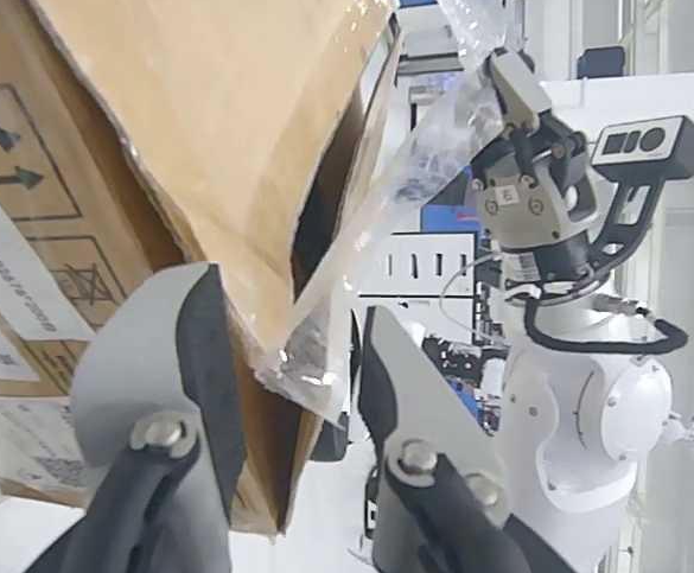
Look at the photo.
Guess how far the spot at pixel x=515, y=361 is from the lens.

About 0.423 meters from the camera.

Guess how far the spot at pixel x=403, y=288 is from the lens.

About 3.160 meters from the camera.

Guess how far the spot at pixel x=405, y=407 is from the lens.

About 0.099 meters from the camera.

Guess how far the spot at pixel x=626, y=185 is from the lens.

About 0.415 meters from the camera.

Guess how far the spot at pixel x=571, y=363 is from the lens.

About 0.392 meters from the camera.

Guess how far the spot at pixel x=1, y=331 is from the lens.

About 0.167 meters from the camera.

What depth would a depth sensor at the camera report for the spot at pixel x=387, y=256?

Close to 3.193 meters.

